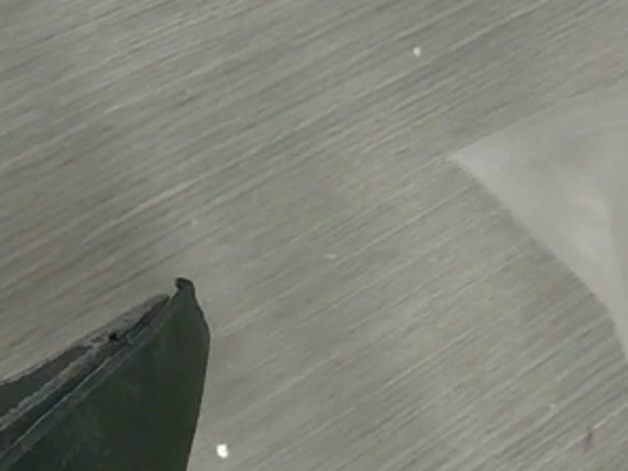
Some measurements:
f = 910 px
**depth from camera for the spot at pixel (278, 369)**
351 millimeters

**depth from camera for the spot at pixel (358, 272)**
360 millimeters

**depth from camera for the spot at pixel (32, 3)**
345 millimeters

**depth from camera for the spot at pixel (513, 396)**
370 millimeters

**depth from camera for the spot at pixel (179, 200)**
349 millimeters

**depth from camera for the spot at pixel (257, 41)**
360 millimeters

